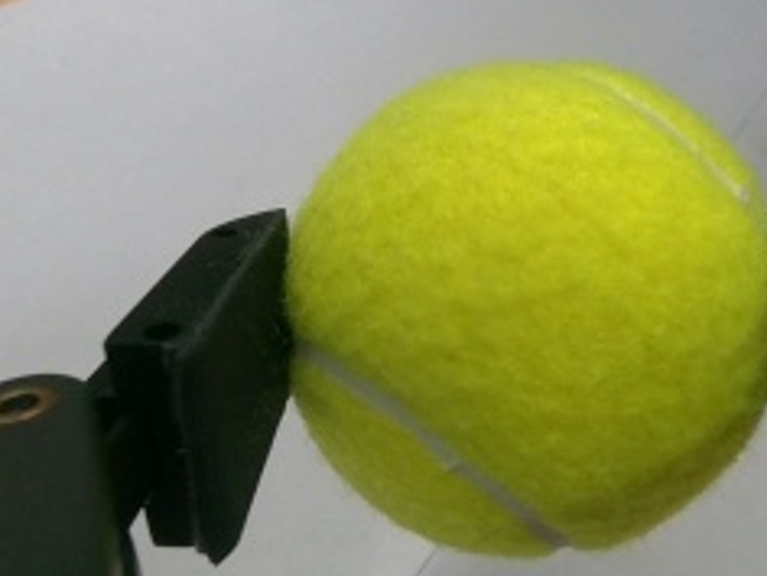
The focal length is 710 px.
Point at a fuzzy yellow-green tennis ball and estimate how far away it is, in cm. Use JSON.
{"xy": [534, 284], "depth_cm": 7.8}
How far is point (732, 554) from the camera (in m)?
0.22
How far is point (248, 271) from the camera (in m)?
0.09
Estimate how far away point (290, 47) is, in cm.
33.1
